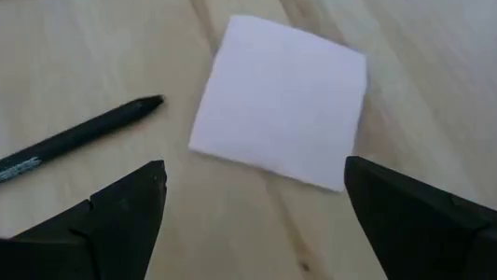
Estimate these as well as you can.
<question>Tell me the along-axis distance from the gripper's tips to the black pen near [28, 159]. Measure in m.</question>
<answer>0.026</answer>
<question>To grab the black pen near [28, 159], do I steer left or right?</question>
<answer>left</answer>
